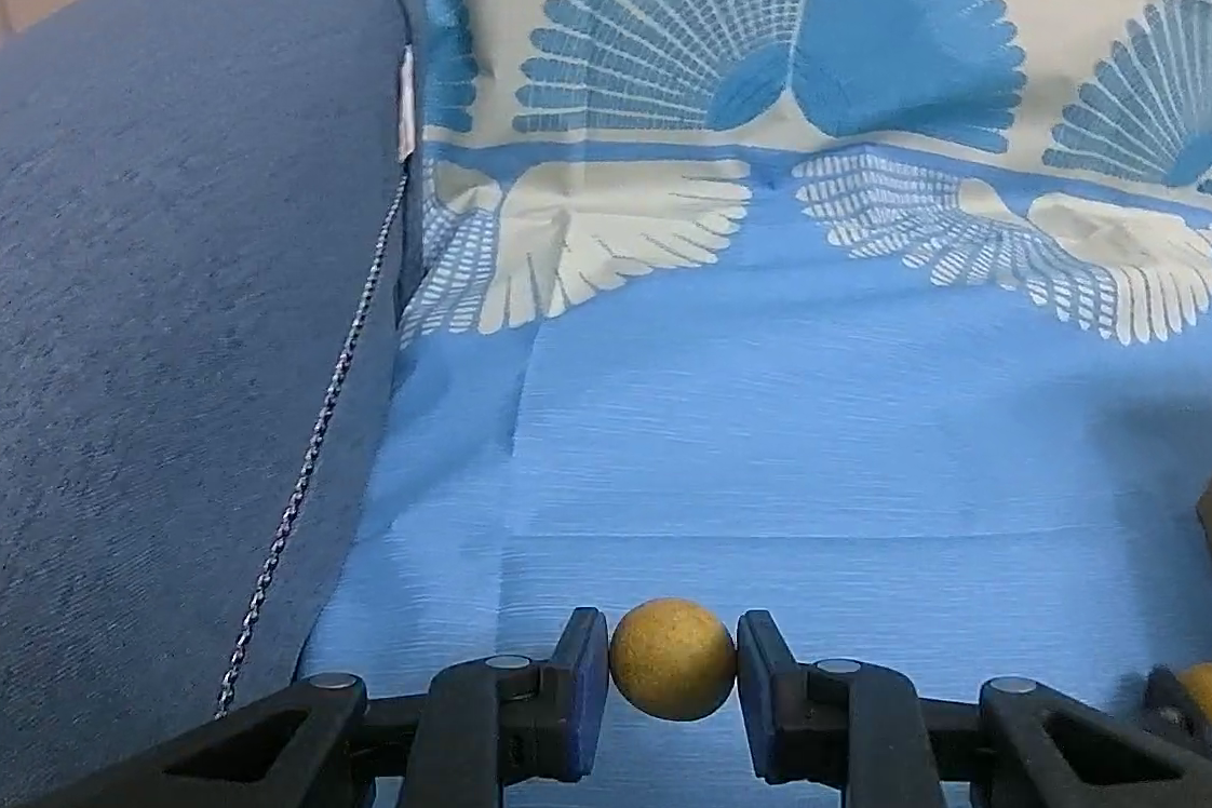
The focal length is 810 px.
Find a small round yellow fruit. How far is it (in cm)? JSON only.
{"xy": [673, 661], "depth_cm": 13.4}
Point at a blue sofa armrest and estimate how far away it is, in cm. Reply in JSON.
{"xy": [84, 319], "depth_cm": 14.2}
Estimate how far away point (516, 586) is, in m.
0.248
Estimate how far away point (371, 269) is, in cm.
31.1
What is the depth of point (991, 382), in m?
0.322
